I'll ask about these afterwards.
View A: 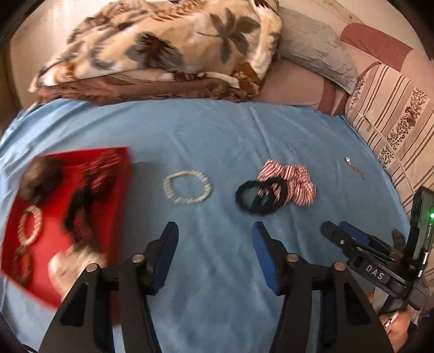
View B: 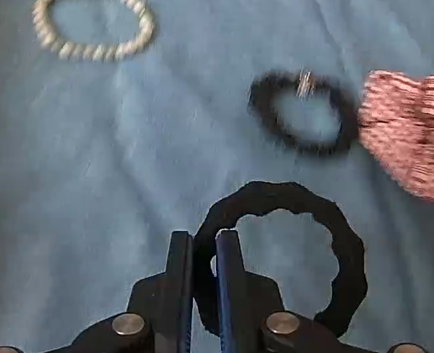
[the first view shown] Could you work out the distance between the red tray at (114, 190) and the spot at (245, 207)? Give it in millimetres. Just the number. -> 174
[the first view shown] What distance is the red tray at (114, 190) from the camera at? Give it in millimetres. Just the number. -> 182
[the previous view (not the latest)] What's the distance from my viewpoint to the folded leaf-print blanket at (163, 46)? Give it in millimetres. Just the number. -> 265
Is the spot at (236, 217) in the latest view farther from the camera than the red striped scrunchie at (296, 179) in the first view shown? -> No.
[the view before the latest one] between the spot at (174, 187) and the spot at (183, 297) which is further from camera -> spot at (174, 187)
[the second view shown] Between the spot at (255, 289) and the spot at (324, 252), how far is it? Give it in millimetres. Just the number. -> 93
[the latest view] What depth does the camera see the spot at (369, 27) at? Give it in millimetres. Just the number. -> 258
